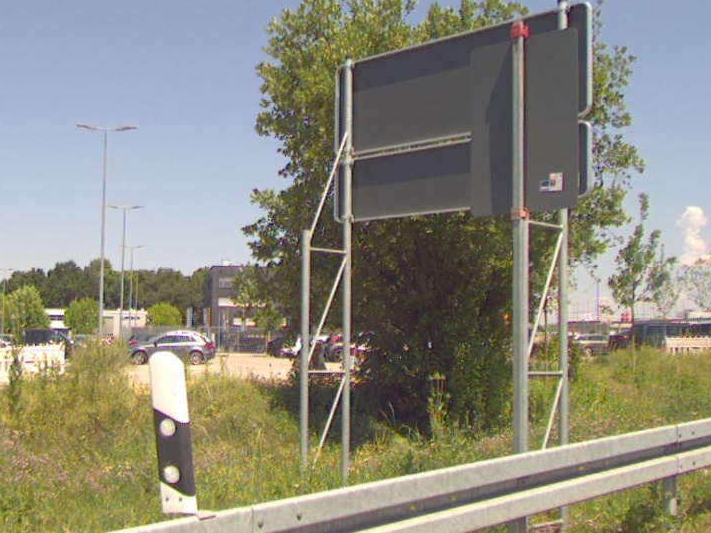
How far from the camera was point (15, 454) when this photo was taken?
12.0m

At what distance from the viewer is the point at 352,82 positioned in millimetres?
8466

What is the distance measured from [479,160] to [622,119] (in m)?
13.4

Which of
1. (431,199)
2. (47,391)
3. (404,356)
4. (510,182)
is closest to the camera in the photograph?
(510,182)

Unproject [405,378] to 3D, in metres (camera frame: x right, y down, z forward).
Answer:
(0.83, 1.91, 17.91)

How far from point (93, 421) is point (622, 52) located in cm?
1088

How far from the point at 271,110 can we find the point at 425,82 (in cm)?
1180

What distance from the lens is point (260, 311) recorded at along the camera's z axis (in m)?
18.5

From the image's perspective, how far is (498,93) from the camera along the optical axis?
5673 mm

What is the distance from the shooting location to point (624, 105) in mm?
18001

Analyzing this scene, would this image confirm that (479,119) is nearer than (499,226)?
Yes

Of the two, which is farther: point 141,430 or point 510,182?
point 141,430

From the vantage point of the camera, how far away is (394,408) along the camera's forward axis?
1946 centimetres

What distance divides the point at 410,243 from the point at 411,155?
821 cm

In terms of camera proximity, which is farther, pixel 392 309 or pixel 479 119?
pixel 392 309

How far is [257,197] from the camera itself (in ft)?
57.5

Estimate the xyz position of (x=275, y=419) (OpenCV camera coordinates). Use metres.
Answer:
(-1.36, 2.49, 16.70)

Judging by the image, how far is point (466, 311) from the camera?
18.8 m

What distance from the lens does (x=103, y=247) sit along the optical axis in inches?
1637

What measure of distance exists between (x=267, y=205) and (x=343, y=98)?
32.9 feet

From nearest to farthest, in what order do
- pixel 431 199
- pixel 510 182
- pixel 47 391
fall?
pixel 510 182 → pixel 431 199 → pixel 47 391

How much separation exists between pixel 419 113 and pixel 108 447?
795cm

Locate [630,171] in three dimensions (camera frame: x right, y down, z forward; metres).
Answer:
(4.56, -1.55, 18.23)
